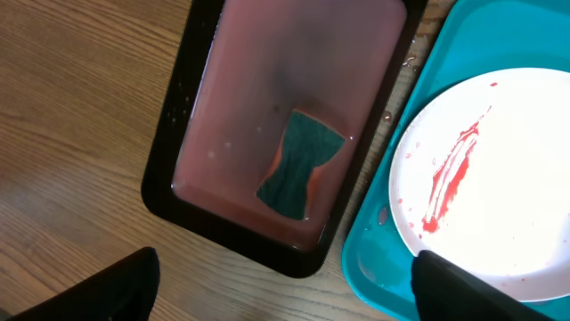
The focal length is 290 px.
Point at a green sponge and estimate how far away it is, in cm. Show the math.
Pixel: (312, 143)
Opposite edges: (276, 212), (320, 123)
Span in pixels = √((320 - 276)² + (212 - 123)²) = 99 px
True span ≈ 8.8 cm
Depth = focal length · true span / span in pixels = 290 · 8.8 / 99 = 25.8 cm
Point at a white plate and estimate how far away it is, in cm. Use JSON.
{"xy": [495, 120], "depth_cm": 24.1}
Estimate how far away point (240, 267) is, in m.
0.307
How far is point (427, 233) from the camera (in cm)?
26.2
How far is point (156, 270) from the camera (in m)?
0.095
